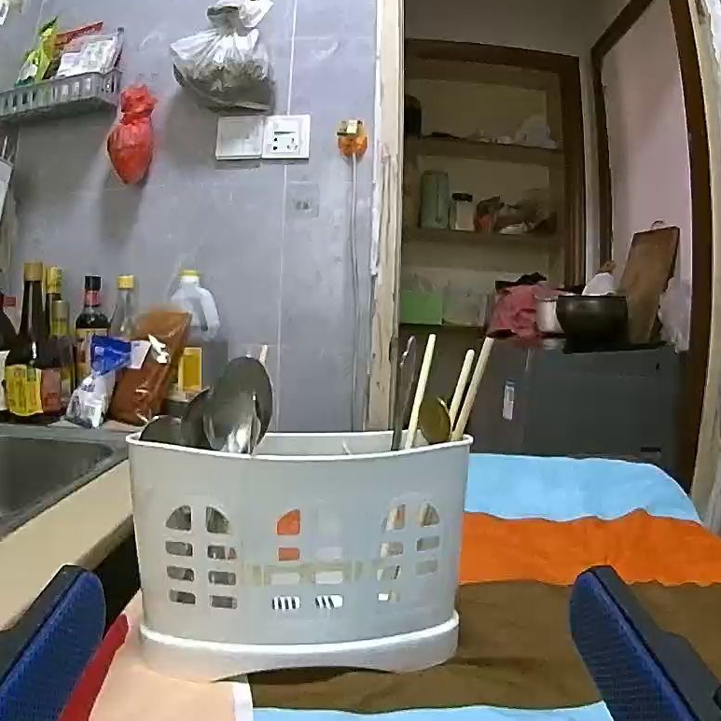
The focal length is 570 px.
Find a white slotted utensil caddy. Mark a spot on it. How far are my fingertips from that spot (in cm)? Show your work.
Where the fingertips would meet: at (329, 559), depth ≈ 13.1 cm
White slotted utensil caddy: at (314, 548), depth ≈ 27.8 cm
Ahead = object depth - fingertip depth = 27.8 - 13.1 = 14.7 cm
Right of the fingertips ≈ -0.8 cm
Down from the fingertips ≈ 3.4 cm
Total distance = sqrt(ahead^2 + right^2 + down^2) = sqrt(14.7^2 + (-0.8)^2 + 3.4^2) = 15.1 cm
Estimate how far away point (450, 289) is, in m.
2.277
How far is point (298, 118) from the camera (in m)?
0.942
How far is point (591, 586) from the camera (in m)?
0.098
